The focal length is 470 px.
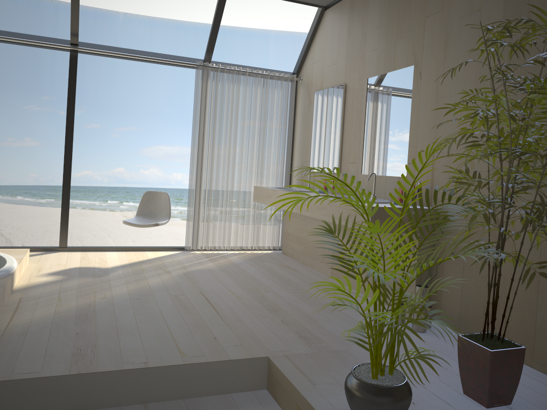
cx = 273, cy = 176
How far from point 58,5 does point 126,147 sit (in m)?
4.59

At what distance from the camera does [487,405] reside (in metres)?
2.05

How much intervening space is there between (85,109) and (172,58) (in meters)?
10.3

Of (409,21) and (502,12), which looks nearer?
(502,12)

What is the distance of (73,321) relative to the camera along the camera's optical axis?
2819mm

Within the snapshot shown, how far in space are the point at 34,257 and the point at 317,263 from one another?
271cm

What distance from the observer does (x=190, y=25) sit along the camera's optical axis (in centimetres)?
1521

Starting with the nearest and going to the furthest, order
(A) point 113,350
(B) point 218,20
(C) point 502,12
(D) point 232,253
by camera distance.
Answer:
1. (A) point 113,350
2. (C) point 502,12
3. (B) point 218,20
4. (D) point 232,253

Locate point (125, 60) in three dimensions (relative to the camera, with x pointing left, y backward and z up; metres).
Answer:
(4.62, -14.73, 3.62)

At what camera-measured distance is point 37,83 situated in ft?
45.1

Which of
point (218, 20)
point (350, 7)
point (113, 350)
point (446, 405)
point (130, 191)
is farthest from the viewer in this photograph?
point (130, 191)

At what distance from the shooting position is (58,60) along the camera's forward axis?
14006mm

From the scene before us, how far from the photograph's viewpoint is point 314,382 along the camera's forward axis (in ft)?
7.23

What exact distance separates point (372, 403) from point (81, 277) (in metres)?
2.87

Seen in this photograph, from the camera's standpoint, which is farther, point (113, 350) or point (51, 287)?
point (51, 287)

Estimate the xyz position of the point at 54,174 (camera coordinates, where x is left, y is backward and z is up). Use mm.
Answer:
(6534, -14090, 54)

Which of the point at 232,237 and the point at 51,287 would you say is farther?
the point at 232,237

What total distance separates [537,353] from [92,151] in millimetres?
13955

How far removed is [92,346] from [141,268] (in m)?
1.85

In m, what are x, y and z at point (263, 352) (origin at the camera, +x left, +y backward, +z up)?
(0.05, -2.53, -0.94)

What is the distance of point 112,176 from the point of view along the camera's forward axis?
14739 millimetres

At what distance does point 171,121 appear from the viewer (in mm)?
15160

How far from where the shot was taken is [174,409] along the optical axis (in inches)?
87.2
